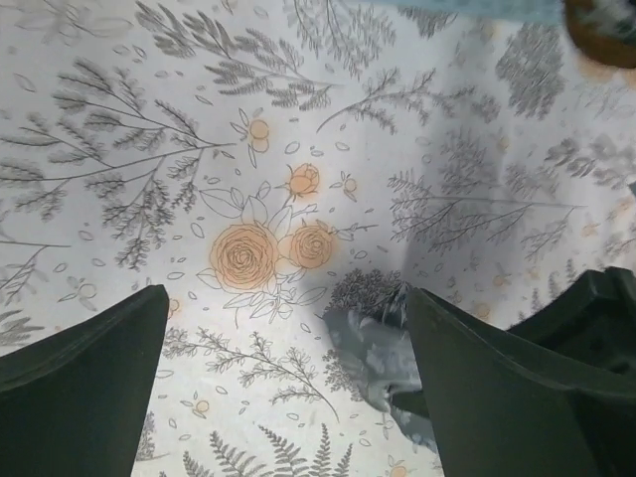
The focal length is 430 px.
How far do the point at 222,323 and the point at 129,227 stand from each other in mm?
75

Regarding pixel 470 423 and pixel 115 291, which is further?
pixel 115 291

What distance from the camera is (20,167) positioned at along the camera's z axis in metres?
0.198

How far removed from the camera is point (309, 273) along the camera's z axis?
26.0cm

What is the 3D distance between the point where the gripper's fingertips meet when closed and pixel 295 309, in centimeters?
11.4

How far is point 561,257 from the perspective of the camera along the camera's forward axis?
1.088ft

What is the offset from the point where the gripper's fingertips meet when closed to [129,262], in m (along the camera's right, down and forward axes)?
(-0.090, -0.007, 0.073)

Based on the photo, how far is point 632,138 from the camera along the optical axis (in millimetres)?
339

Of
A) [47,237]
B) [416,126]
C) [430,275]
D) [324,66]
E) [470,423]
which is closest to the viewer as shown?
[470,423]

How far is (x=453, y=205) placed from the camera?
290 mm

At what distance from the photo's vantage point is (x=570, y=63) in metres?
0.306

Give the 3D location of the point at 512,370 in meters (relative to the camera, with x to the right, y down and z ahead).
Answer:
(0.037, 0.025, 0.082)

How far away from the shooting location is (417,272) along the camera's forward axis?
0.288 m

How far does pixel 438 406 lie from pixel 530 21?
0.905ft

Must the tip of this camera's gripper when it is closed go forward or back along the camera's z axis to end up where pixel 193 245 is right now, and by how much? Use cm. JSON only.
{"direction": "forward", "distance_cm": 8.4}

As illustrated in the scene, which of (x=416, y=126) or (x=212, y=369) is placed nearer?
(x=212, y=369)

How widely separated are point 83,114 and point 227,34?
84 mm

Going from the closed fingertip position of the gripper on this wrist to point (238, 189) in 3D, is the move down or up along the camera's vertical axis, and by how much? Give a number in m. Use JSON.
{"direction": "up", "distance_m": 0.048}

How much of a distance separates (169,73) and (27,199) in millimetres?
94

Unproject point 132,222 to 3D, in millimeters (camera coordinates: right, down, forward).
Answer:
(-98, -9, 220)

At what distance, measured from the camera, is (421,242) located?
0.285 meters

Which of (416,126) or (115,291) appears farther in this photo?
(416,126)

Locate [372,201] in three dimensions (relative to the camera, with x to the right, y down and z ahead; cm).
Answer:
(3.3, -2.3, 26.7)

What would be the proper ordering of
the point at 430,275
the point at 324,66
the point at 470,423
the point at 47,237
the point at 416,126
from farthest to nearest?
the point at 430,275, the point at 416,126, the point at 324,66, the point at 47,237, the point at 470,423

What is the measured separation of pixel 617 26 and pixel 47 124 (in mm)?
253

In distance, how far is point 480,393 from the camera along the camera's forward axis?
9.5 cm

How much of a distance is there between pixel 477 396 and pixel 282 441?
208mm
